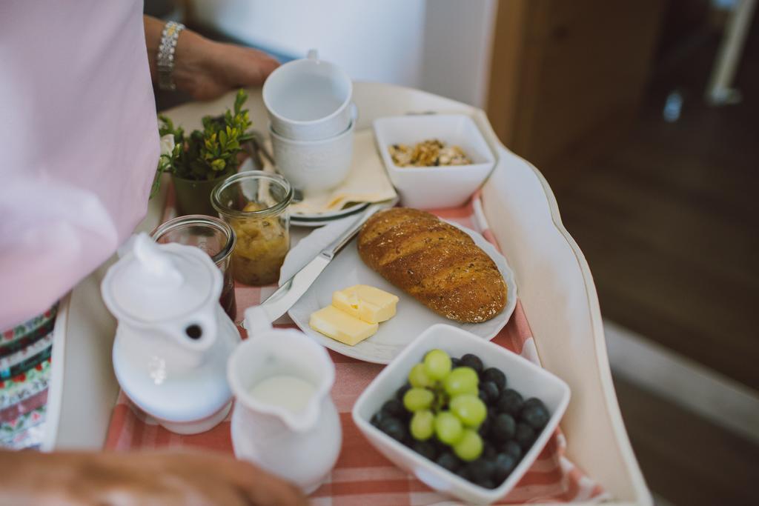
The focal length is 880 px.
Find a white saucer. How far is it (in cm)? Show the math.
Position in the image: (365, 275)
Edge pixels: (280, 280), (510, 316)
Apparent size = sqrt((510 - 280)^2 + (316 - 280)^2) = 233 px
True size: about 20.0 cm
Distance from the camera = focal length * true size / apparent size = 880 * 20.0 / 233 = 75.5 cm
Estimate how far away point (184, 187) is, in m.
0.796
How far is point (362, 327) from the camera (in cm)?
71.3
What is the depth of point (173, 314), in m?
0.576
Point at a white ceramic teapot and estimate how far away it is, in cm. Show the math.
Position in the image: (170, 334)
Edge pixels: (145, 233), (193, 433)
Apparent size = sqrt((193 - 145)^2 + (433 - 233)^2) = 206 px
True size: about 13.8 cm
Distance from the camera = focal length * true size / apparent size = 880 * 13.8 / 206 = 59.0 cm
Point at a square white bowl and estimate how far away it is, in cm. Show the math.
Position in the image: (436, 178)
Edge pixels: (375, 133), (484, 179)
Apparent size = sqrt((484 - 375)^2 + (179 - 133)^2) = 118 px
True size: about 11.8 cm
Distance from the camera = focal length * true size / apparent size = 880 * 11.8 / 118 = 88.0 cm
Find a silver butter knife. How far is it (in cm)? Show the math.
Position in the image: (314, 267)
Edge pixels: (267, 314), (396, 198)
Apparent size = sqrt((396 - 267)^2 + (314 - 198)^2) = 173 px
True size: about 14.6 cm
Distance from the camera = focal length * true size / apparent size = 880 * 14.6 / 173 = 74.3 cm
